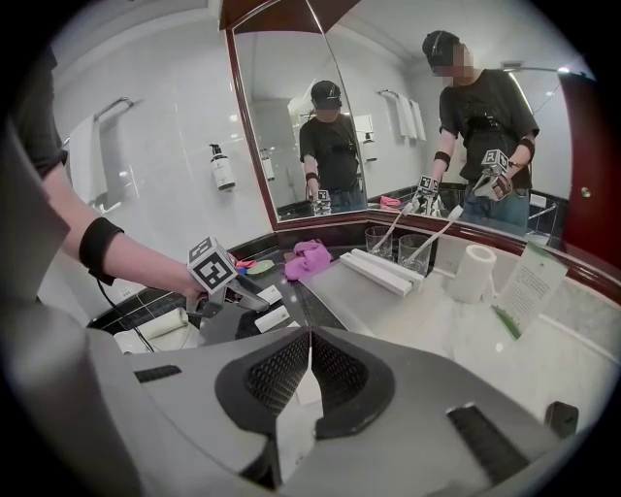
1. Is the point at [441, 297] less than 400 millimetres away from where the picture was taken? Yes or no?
yes
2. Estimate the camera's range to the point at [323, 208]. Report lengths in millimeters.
522 millimetres.
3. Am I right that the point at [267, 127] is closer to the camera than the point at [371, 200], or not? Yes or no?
yes
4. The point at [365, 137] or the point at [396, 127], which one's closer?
The point at [365, 137].
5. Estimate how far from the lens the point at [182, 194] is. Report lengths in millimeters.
412 millimetres from the camera.
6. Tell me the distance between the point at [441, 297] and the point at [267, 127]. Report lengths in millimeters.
Just about 746 millimetres.
